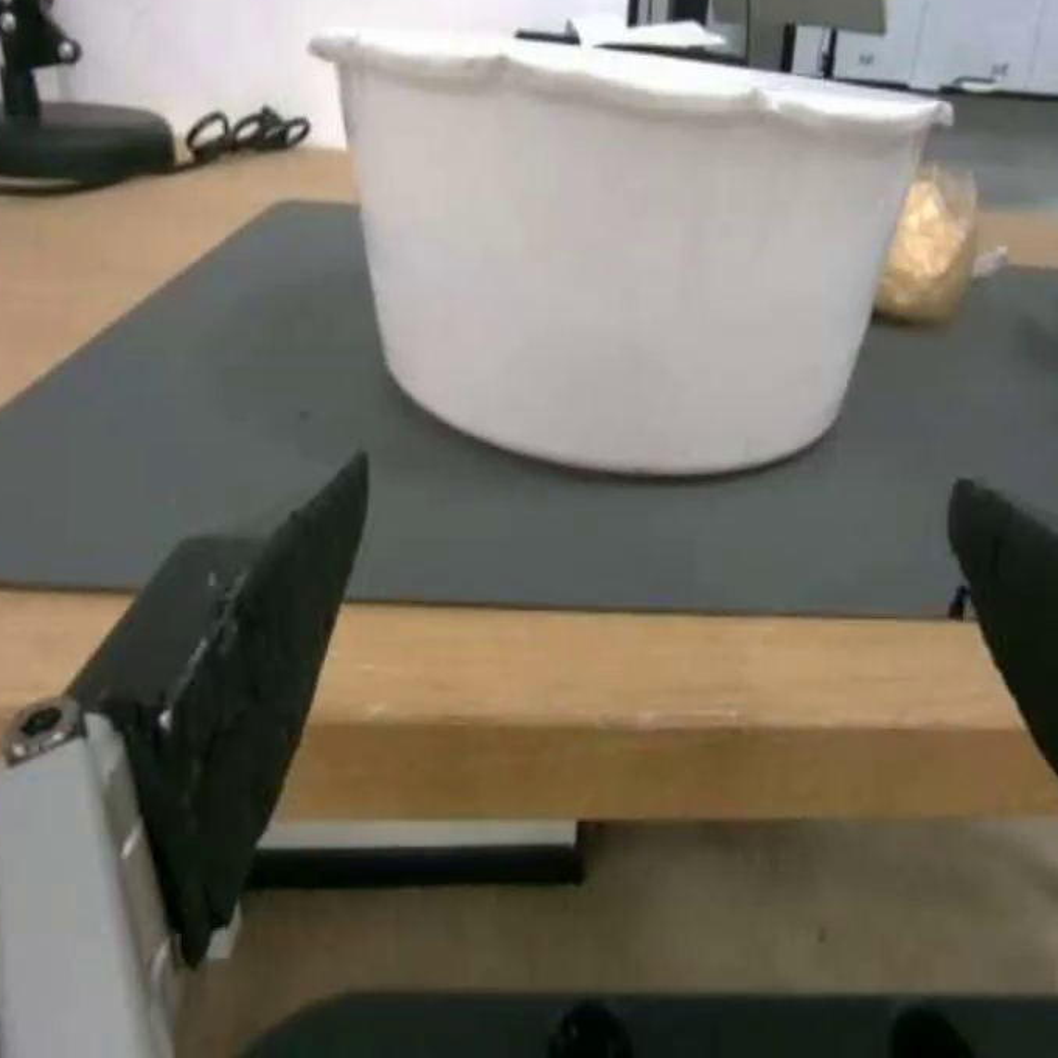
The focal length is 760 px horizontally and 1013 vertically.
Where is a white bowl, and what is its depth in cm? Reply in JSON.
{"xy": [626, 247], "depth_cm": 22.5}
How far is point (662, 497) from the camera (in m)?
0.264
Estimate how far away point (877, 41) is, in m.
2.692
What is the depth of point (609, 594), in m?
0.221
